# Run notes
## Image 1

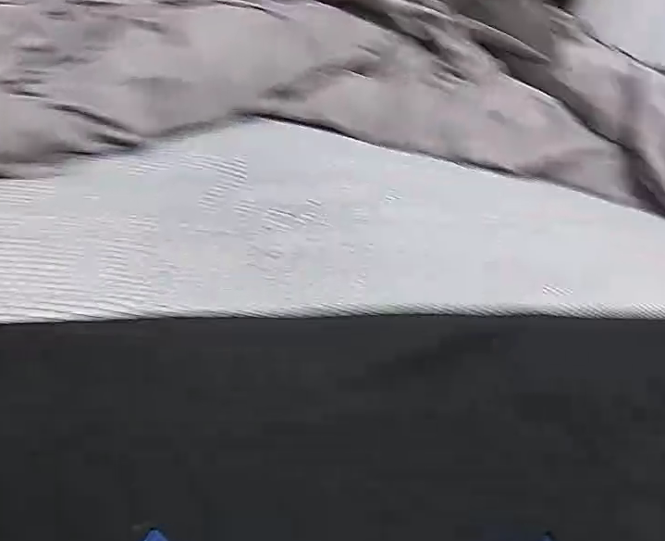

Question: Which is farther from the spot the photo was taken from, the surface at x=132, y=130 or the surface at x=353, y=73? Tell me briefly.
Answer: My answer is the surface at x=353, y=73.

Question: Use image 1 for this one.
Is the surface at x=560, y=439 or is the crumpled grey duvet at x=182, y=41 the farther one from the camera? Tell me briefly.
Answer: The crumpled grey duvet at x=182, y=41 lies farther out.

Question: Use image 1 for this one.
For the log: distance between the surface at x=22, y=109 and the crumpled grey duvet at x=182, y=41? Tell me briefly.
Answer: Somewhere around 230 millimeters.

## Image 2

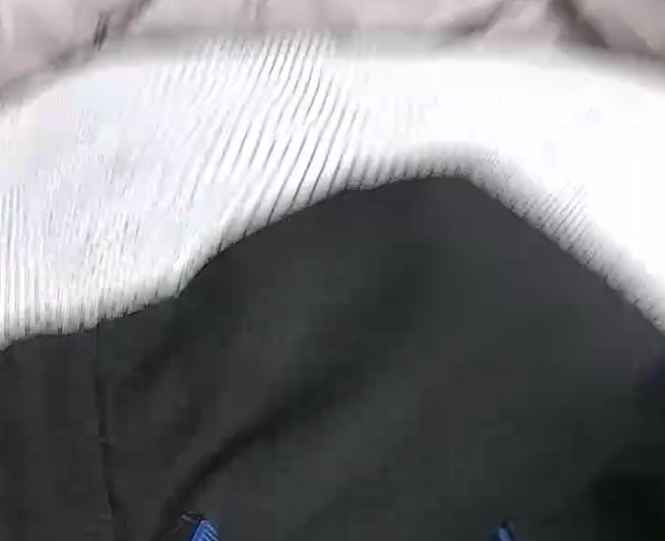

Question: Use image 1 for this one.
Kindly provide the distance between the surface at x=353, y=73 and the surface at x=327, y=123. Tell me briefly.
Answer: Estimated: 104 millimeters.

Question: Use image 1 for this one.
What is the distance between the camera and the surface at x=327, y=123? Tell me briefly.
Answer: 754 millimeters or so.

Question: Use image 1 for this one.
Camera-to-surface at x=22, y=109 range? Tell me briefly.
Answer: It's 509 millimeters away.

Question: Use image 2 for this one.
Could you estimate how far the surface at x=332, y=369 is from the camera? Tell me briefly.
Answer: 186 millimeters or so.

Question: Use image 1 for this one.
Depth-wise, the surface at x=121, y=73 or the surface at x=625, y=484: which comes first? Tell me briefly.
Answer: The surface at x=625, y=484 is closer to the camera.

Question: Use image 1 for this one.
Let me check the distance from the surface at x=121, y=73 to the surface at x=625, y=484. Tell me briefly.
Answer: They're about 637 millimeters apart.

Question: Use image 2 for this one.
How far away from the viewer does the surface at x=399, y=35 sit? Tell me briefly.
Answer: Looks like 573 millimeters.

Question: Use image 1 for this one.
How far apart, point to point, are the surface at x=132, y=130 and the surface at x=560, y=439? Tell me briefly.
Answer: ~514 millimeters

